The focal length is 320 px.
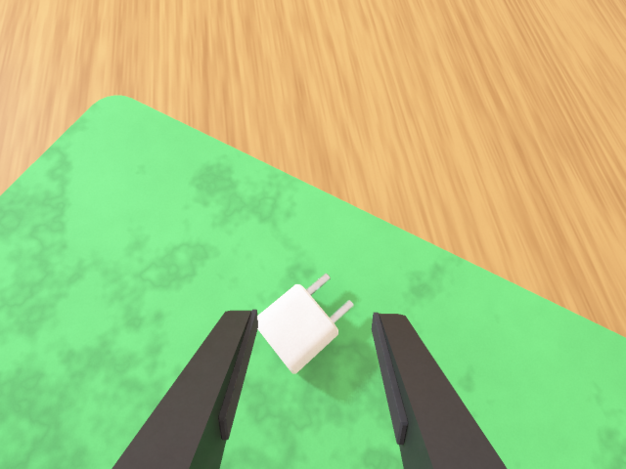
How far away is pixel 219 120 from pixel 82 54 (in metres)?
0.11

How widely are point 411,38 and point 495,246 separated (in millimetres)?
183

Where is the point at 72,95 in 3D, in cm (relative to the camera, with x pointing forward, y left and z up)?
(21.5, 16.1, 9.4)

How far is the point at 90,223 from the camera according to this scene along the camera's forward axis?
0.604 ft

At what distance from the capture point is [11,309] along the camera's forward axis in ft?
0.54

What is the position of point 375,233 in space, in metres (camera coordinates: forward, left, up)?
(0.198, -0.039, 0.001)

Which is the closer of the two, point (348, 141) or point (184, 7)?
point (348, 141)

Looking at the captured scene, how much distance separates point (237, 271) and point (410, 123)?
0.526 ft

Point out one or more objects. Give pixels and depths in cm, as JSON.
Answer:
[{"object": "plug", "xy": [299, 324], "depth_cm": 15.5}]

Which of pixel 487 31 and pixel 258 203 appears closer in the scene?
pixel 258 203

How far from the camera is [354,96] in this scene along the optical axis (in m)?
0.24

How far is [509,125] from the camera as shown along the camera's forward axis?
9.43 inches

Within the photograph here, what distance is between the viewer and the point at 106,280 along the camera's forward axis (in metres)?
0.17

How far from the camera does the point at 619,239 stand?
0.21 m

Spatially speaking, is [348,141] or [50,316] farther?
[348,141]

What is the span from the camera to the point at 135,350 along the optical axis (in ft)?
0.54

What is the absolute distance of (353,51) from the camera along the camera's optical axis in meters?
0.25

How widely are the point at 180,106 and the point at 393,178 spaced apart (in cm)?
15.3
